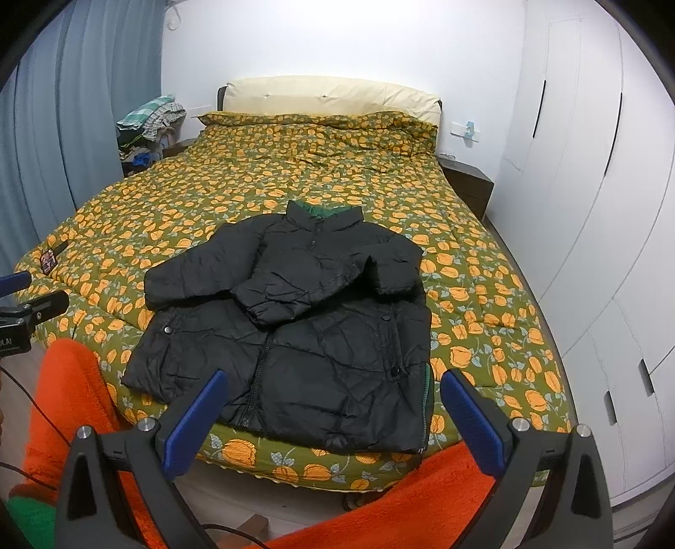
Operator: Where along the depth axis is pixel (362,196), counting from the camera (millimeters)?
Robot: 894 millimeters
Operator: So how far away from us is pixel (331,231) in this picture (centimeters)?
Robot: 66.3 centimeters
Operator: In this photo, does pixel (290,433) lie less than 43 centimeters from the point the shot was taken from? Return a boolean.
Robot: True
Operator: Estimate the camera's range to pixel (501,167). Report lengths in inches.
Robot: 62.3 inches
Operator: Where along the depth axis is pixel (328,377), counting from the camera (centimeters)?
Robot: 35.1 centimeters
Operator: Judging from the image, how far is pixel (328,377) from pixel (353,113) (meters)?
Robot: 1.647 meters
